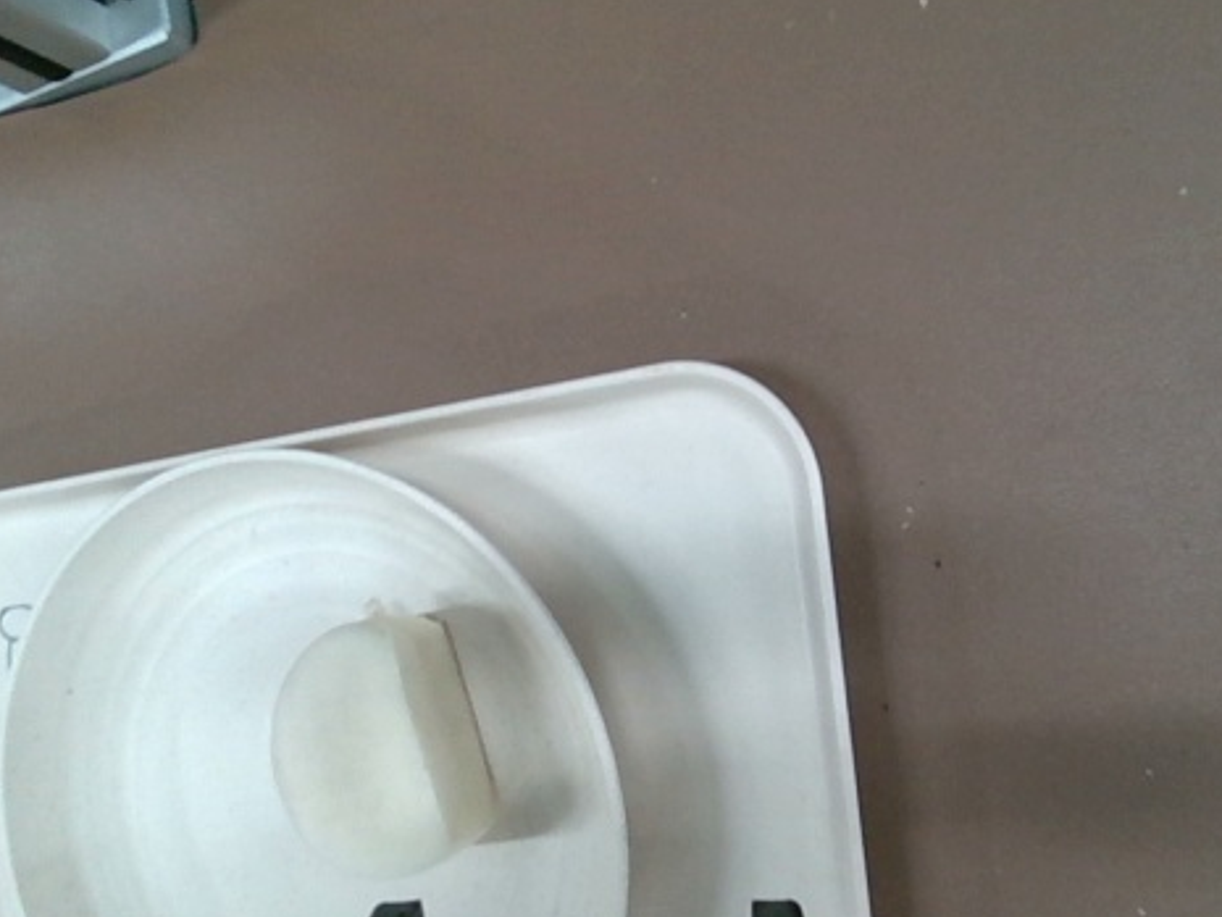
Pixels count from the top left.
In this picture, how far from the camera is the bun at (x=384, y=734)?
Looks like 0.242 m.
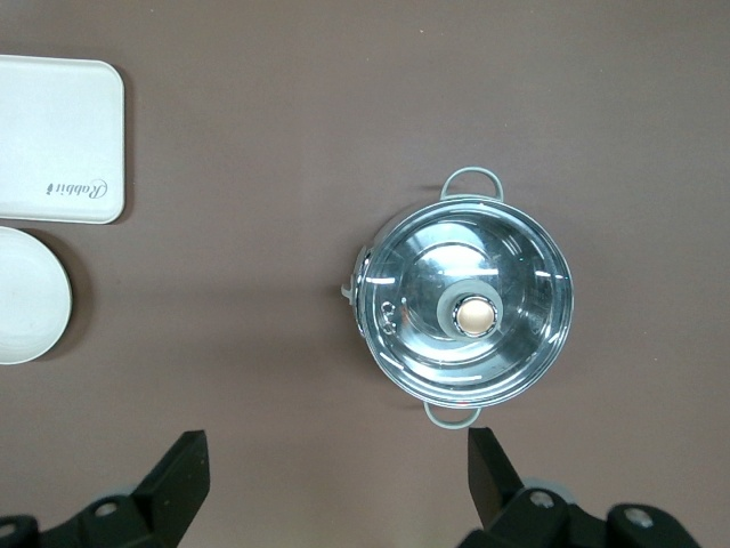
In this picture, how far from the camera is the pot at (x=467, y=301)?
Looks like 0.450 m.
